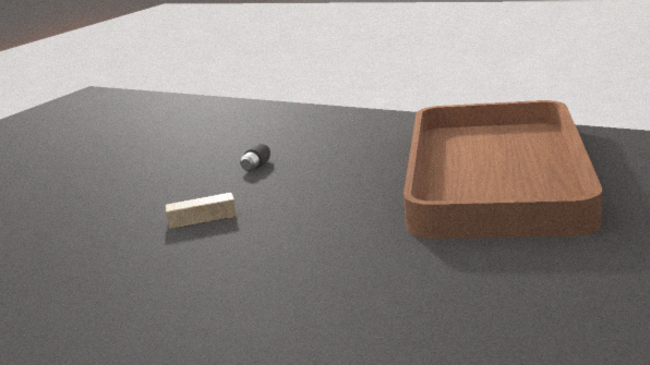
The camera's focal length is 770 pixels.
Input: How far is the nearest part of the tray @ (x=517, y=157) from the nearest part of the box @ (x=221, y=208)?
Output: roughly 144 millimeters
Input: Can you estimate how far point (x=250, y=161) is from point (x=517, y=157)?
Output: roughly 248 millimeters
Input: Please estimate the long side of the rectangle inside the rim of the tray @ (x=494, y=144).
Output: roughly 230 millimeters
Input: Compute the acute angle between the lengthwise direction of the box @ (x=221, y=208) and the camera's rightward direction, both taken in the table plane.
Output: roughly 13 degrees
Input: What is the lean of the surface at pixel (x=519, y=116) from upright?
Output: roughly 0 degrees
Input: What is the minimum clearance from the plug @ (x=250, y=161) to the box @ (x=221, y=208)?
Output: roughly 80 millimeters
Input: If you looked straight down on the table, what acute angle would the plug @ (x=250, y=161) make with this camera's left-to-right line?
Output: roughly 66 degrees
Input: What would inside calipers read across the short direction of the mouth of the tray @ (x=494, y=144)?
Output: roughly 132 millimeters
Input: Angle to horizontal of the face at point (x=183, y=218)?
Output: roughly 90 degrees
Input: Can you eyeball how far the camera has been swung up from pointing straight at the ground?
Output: roughly 68 degrees
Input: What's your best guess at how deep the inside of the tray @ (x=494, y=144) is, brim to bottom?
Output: roughly 22 millimeters
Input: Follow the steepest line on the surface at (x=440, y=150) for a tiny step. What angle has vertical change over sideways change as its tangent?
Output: roughly 0 degrees
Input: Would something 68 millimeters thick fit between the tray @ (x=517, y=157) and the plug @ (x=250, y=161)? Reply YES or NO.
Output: YES
